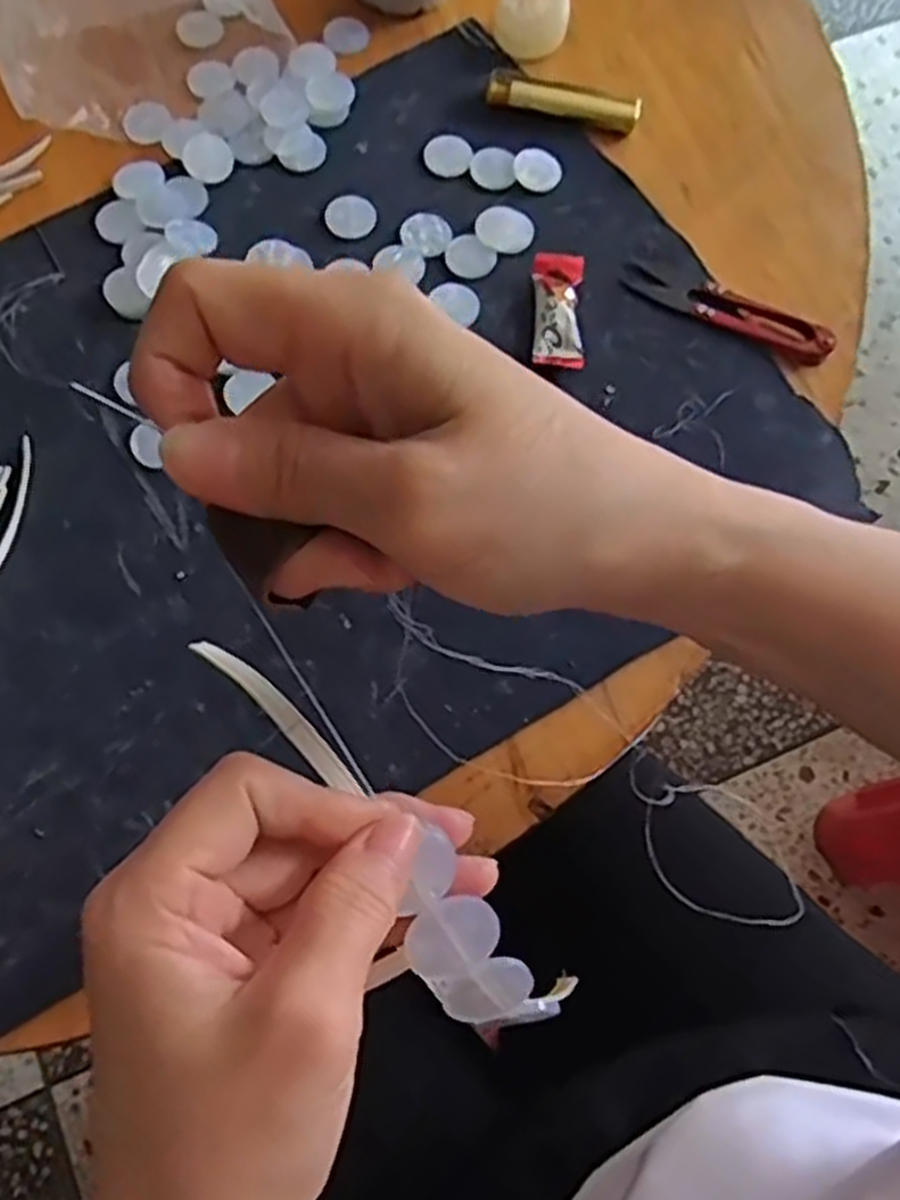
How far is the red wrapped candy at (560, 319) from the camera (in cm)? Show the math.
Opposite edges: (558, 252), (556, 371)
Real size: about 5.8 cm
Size in the image = sqrt((558 - 556)^2 + (371 - 252)^2) = 119 px
Focal length: about 910 px
Distance = focal length * real size / size in the image = 910 * 5.8 / 119 = 44.4 cm
